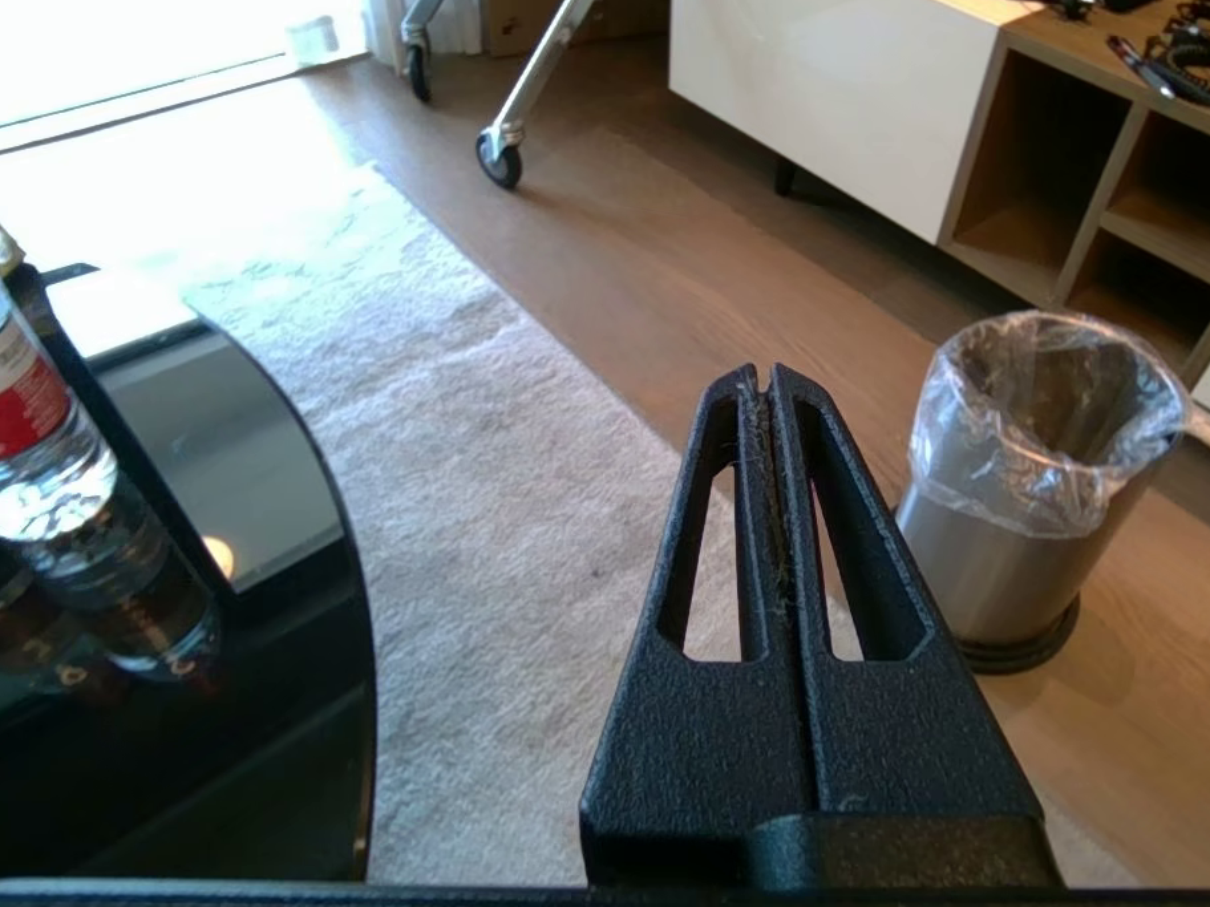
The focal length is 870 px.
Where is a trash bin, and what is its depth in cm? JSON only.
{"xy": [1034, 482], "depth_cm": 67.0}
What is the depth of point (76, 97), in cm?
159.9
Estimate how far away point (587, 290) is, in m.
1.30
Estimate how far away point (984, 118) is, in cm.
105.2
